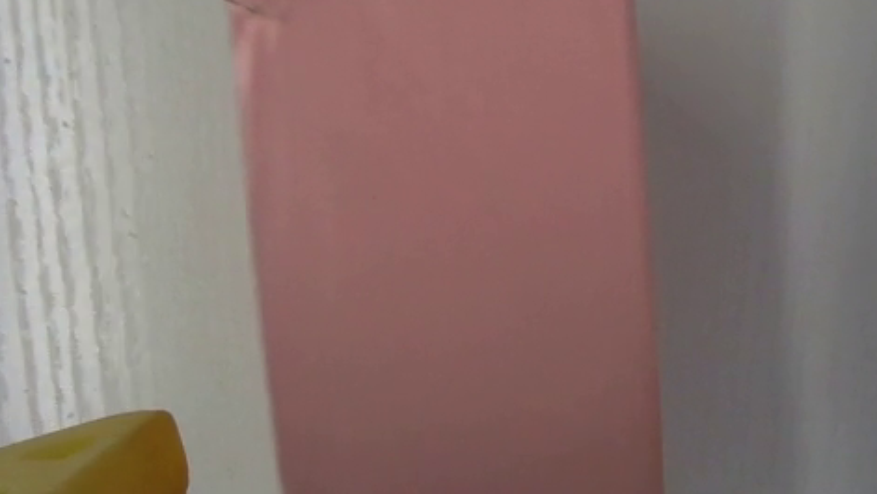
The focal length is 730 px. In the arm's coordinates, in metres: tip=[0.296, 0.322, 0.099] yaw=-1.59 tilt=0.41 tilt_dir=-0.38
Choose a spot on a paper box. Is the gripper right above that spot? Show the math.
Paper box: pixel (449, 267)
Spot straight below the gripper: (525, 430)
Offset right in the image ≈ -0.009 m
Offset up in the image ≈ 0.026 m
Image right, in the arm's axes = (cos(yaw), sin(yaw)) = (cos(-1.59), sin(-1.59)) = (-0.019, -1.000)
Image up, in the arm's axes = (-sin(yaw), cos(yaw)) = (1.000, -0.019)
Move = offset right × image right + offset up × image up = -0.009 × (-0.019, -1.000) + 0.026 × (1.000, -0.019) = (0.026, 0.009) m
Goal = tip + move = (0.296, 0.322) + (0.026, 0.009) = (0.322, 0.331) m
Distance to move = √(0.026² + 0.009²) = 0.028 m
Lined up (within 0.02 m)? 0.028 ≥ 0.02, so no
